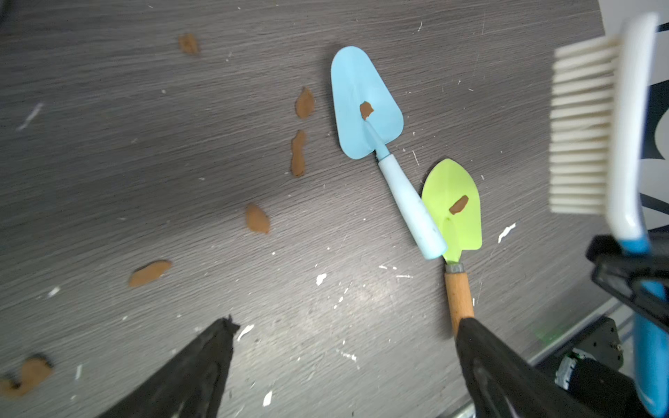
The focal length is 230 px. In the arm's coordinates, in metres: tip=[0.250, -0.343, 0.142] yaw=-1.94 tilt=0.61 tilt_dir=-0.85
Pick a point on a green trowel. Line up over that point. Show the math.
Green trowel: pixel (443, 188)
Spot straight below the gripper: (299, 270)
Offset right in the image ≈ 0.152 m
Offset up in the image ≈ 0.074 m
Image right, in the arm's axes = (cos(yaw), sin(yaw)) = (cos(-1.94), sin(-1.94)) = (-0.361, -0.933)
Image up, in the arm's axes = (-sin(yaw), cos(yaw)) = (0.933, -0.361)
Move = offset right × image right + offset up × image up = 0.152 × (-0.361, -0.933) + 0.074 × (0.933, -0.361) = (0.014, -0.169) m
New position = tip + move = (0.250, -0.343) + (0.014, -0.169) = (0.264, -0.512) m
Length of the move = √(0.014² + (-0.169)²) = 0.170 m
Lined up to begin with (within 0.02 m)? 0.170 ≥ 0.02, so no
